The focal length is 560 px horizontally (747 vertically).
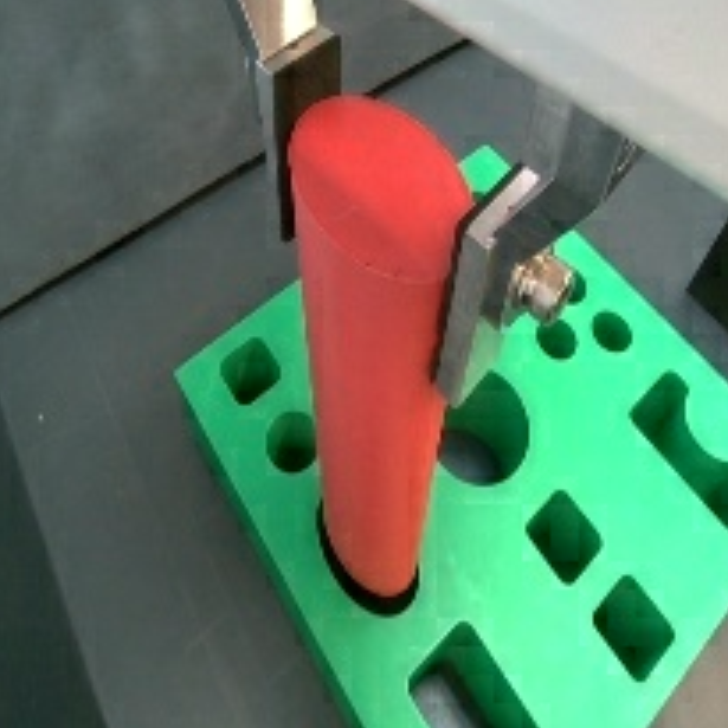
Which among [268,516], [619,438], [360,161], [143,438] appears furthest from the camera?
[143,438]

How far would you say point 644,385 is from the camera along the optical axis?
29.4cm

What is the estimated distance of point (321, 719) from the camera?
0.261m

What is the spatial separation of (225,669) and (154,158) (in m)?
0.275

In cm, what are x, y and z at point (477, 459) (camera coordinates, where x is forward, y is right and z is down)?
(32.4, 6.6, 4.2)

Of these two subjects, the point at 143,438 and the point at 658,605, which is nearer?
the point at 658,605

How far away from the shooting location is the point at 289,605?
0.257 metres

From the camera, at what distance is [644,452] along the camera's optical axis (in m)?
0.276

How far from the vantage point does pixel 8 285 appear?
0.360 m

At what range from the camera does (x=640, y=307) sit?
31.5cm

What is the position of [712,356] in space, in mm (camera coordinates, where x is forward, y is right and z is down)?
(367, 225, -3)

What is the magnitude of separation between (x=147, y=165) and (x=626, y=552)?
0.356m

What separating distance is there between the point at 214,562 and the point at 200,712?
5.7 cm

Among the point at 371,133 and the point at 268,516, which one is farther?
the point at 268,516

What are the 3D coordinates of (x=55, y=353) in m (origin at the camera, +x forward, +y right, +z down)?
(0.347, -0.198, -0.005)

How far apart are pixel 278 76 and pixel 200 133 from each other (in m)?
0.308

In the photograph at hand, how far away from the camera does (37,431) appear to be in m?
0.322

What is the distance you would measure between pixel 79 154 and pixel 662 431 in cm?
39.1

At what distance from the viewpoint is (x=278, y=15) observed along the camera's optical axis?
0.134 meters

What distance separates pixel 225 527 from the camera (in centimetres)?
30.1

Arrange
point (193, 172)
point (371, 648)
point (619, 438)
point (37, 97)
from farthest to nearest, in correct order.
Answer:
point (193, 172), point (37, 97), point (619, 438), point (371, 648)

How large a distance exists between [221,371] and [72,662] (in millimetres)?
129

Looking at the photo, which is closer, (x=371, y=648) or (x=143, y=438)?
(x=371, y=648)
